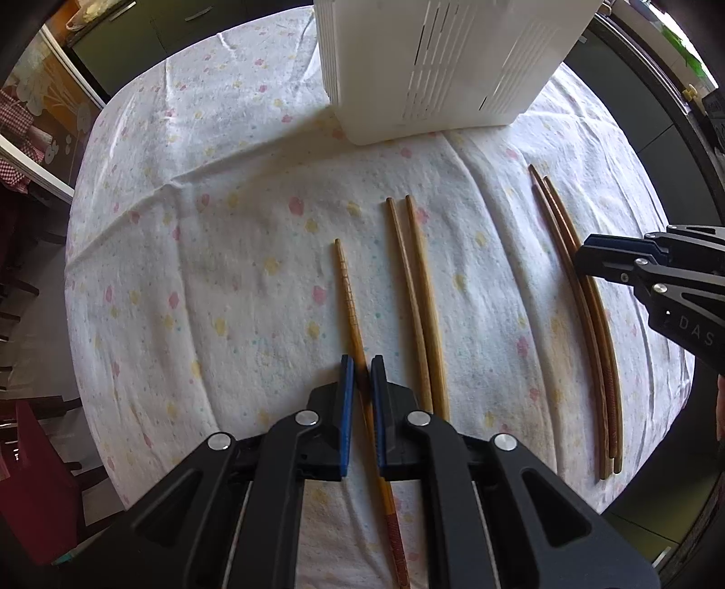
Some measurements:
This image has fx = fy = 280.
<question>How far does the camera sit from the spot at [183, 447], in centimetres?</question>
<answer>It's 11.7 cm away.</answer>
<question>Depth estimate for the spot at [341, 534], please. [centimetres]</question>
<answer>Approximately 11.2 cm.</answer>
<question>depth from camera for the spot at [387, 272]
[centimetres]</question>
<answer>It's roughly 13.6 cm from the lens.</answer>
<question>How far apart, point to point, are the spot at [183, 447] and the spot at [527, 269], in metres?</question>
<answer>~0.220 m</answer>
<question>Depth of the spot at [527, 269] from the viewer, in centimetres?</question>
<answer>About 13.8 cm from the camera.</answer>
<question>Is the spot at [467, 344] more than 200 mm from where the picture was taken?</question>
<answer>Nope.</answer>
